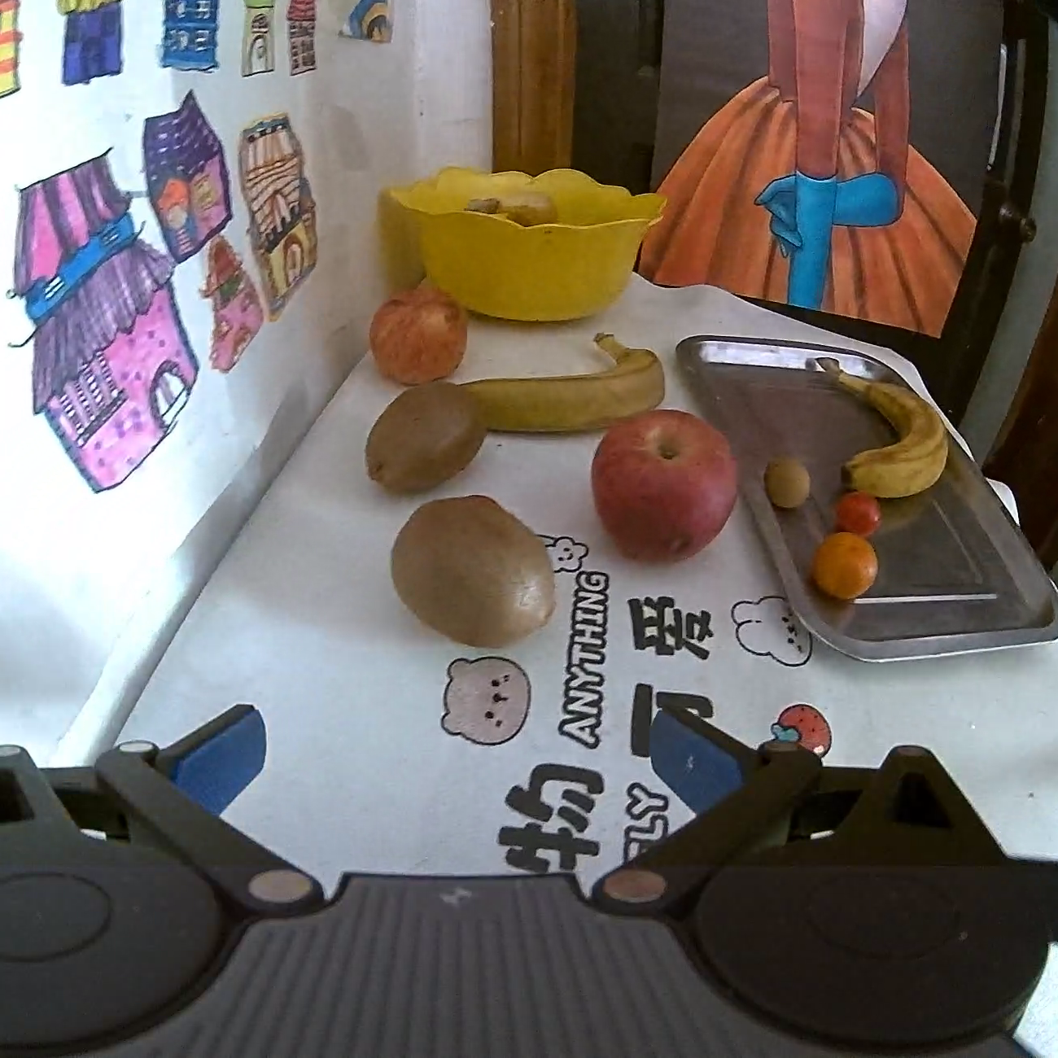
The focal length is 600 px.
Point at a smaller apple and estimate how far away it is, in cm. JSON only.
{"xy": [418, 334], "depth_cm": 34.1}
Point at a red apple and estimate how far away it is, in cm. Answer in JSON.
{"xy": [664, 495], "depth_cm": 23.0}
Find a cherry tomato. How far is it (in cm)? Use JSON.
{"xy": [858, 513], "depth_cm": 26.6}
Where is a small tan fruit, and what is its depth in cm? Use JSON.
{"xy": [786, 483], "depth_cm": 28.1}
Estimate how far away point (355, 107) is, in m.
0.313
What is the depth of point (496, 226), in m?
0.346
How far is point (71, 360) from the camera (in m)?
0.154
